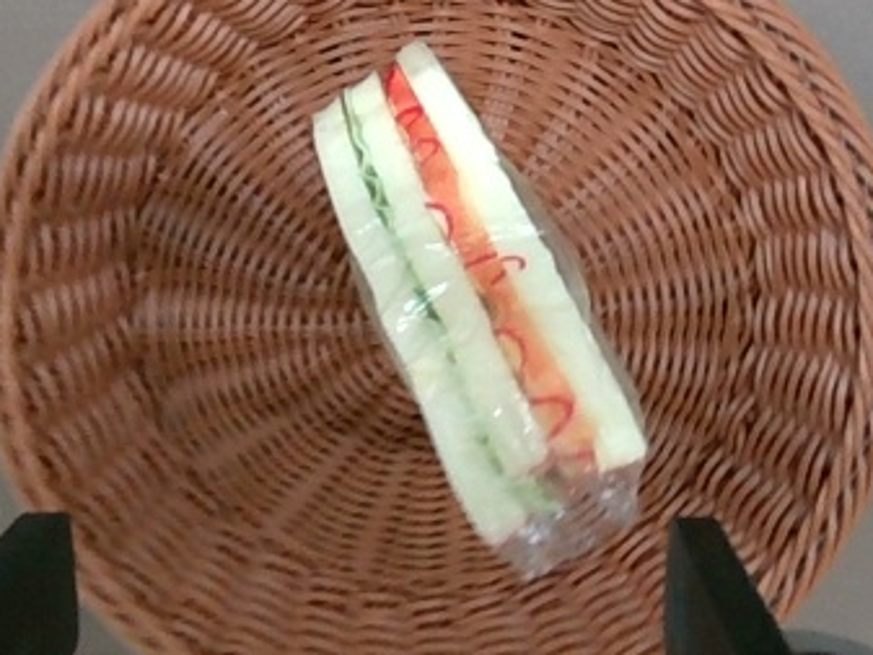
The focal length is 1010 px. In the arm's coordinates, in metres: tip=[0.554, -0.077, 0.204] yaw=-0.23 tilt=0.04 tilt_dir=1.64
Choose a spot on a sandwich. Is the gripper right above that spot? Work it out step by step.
Sandwich: at (472, 309)
Going straight down, the gripper lands at: (409, 360)
Gap right in the image: about 0.017 m
Gap up in the image: about 0.013 m
Image right, in the arm's axes = (cos(yaw), sin(yaw)) = (cos(-0.23), sin(-0.23)) = (0.974, -0.228)
Image up, in the arm's axes = (-sin(yaw), cos(yaw)) = (0.228, 0.974)
Move = gap right * image right + gap up * image up = 0.017 * (0.974, -0.228) + 0.013 * (0.228, 0.974) = (0.020, 0.009) m
New position = tip + move = (0.554, -0.077) + (0.020, 0.009) = (0.574, -0.068) m
Length of the move = sqrt(0.020^2 + 0.009^2) = 0.022 m
Lined up (within 0.02 m)? 0.022 >= 0.02, so no
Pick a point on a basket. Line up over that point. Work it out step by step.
Basket: at (136, 353)
Going straight down, the gripper lands at: (409, 360)
Gap right in the image: about -0.103 m
Gap up in the image: about -0.022 m
Image right, in the arm's axes = (cos(yaw), sin(yaw)) = (cos(-0.23), sin(-0.23)) = (0.974, -0.228)
Image up, in the arm's axes = (-sin(yaw), cos(yaw)) = (0.228, 0.974)
Move = gap right * image right + gap up * image up = -0.103 * (0.974, -0.228) + (-0.022) * (0.228, 0.974) = (-0.105, 0.002) m
New position = tip + move = (0.554, -0.077) + (-0.105, 0.002) = (0.449, -0.075) m
Length of the move = sqrt((-0.105)^2 + 0.002^2) = 0.105 m
Lined up before the move (within 0.02 m)? 0.105 >= 0.02, so no
